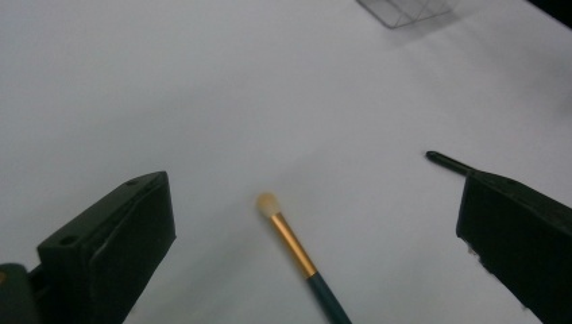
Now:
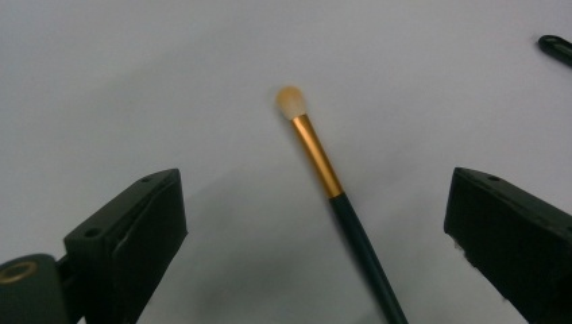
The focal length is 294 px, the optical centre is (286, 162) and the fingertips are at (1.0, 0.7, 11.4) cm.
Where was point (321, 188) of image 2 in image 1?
[299, 271]
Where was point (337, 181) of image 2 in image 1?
[311, 262]
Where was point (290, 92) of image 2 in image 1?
[267, 196]
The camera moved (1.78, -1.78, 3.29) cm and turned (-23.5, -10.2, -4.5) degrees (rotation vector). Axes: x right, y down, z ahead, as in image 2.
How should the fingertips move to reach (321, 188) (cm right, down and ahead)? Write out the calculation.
Match in image 1: (299, 271)
Lens distortion: small
With the camera's turn undone = (299, 271) rotated by (23.5, 10.2, 4.5) degrees = (347, 149)
Parallax in y = 149 - 188 = -39 px
Pixels from centre = 149 - 162 = -13 px
Depth = (focal length * move down - pixels from centre * move ahead) / parallax = (294 * (-1.78) - (-13) * 3.29) / (-39) = (-523.32 - (-42.77)) / (-39) = -480.55 / (-39) = 12.3 cm
Right of the camera = (x - centre x) * depth / focal length = (321 - 286) * 12.3 / 294 = 1.5 cm
Down from the camera = (y - centre y) * depth / focal length = (188 - 162) * 12.3 / 294 = 1.1 cm
From the fingertips = (right, down, depth) - fingertips = (1.5, 1.1, 12.3) - (1.0, 0.7, 11.4) = (0.5, 0.4, 0.9) cm
Would the fingertips close on that exact spot? maybe
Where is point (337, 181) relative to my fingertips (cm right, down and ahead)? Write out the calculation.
Match in image 1: (311, 262)
Lens distortion: small
With the camera's turn undone = (311, 262) rotated by (23.5, 10.2, 4.5) degrees = (360, 142)
Parallax in y = 142 - 181 = -39 px
Pixels from centre = 142 - 162 = -20 px
Depth = (focal length * move down - pixels from centre * move ahead) / parallax = (294 * (-1.78) - (-20) * 3.29) / (-39) = (-523.32 - (-65.8)) / (-39) = -457.52 / (-39) = 11.7 cm
Right of the camera = (x - centre x) * depth / focal length = (337 - 286) * 11.7 / 294 = 2.0 cm
Down from the camera = (y - centre y) * depth / focal length = (181 - 162) * 11.7 / 294 = 0.8 cm
From the fingertips = (right, down, depth) - fingertips = (2.0, 0.8, 11.7) - (1.0, 0.7, 11.4) = (1.0, 0.1, 0.3) cm
Would the fingertips close on that exact spot? yes
